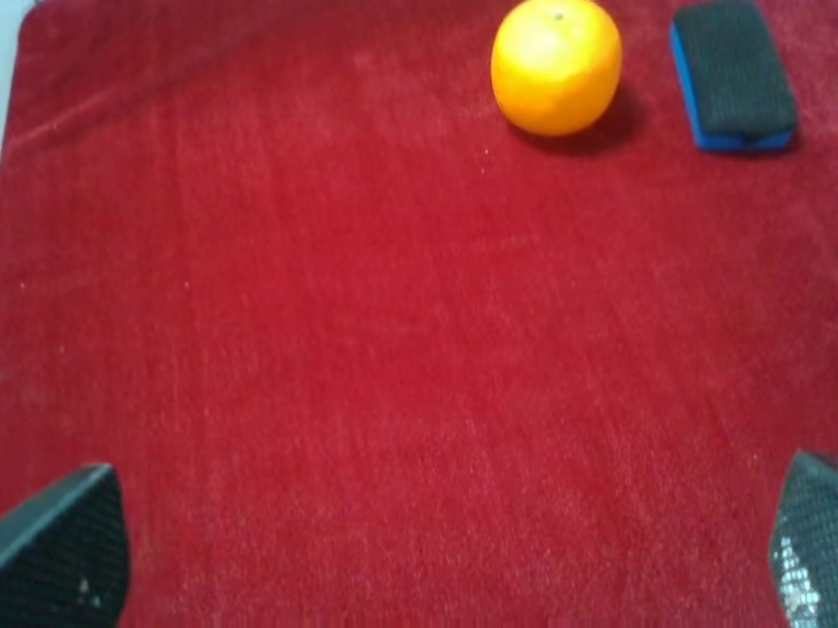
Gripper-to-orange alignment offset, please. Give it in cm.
right: 6.9 centimetres, up: 3.9 centimetres

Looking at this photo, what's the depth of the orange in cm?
43.3 centimetres

